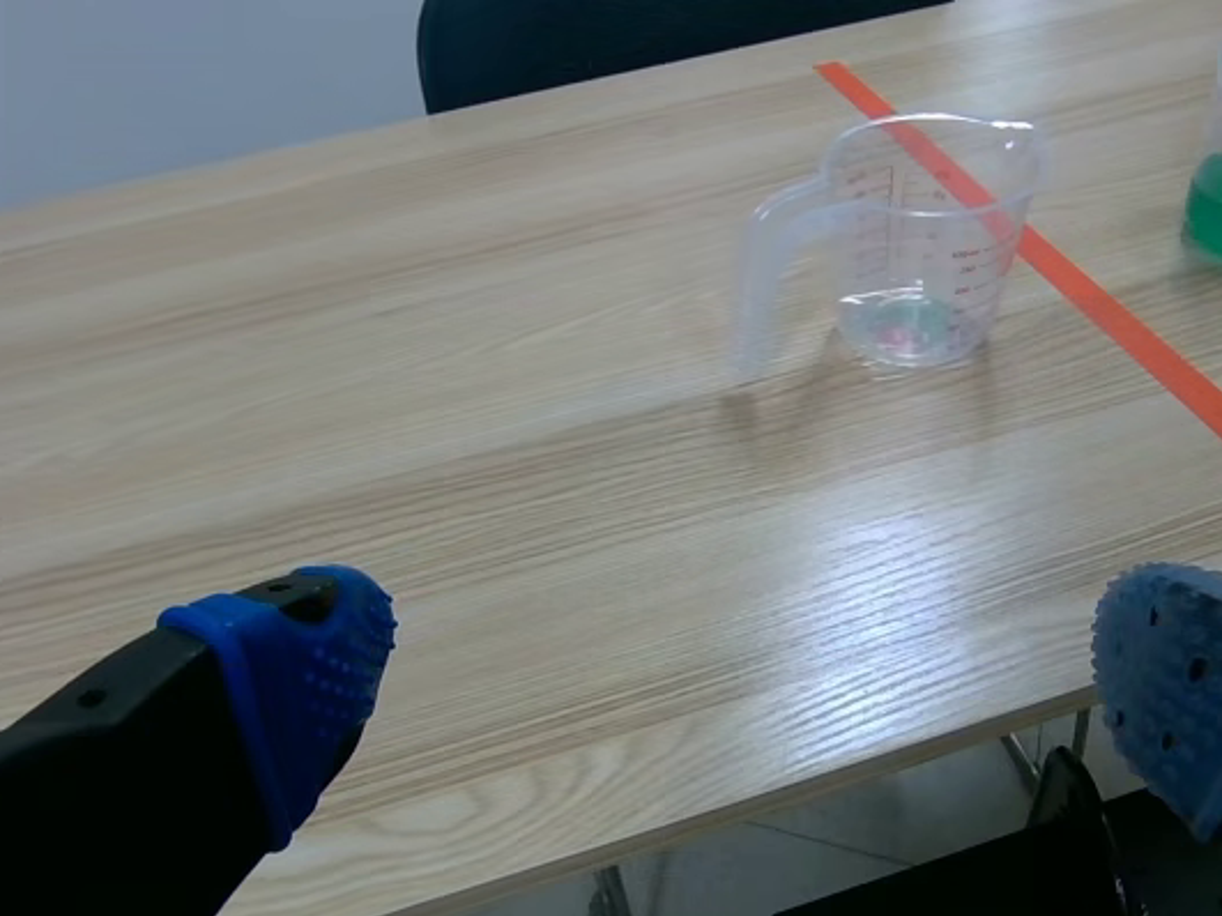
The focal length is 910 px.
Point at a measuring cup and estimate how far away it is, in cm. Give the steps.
Location: (970, 185)
Opposite edges: (877, 119), (899, 365)
Span in the image = sqrt((899 - 877)^2 + (365 - 119)^2) = 247 px
Real span: about 11.1 cm
Depth = focal length * real span / span in the image = 910 * 11.1 / 247 = 40.9 cm
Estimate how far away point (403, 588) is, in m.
0.363
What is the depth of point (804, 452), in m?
0.393
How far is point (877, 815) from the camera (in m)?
1.048
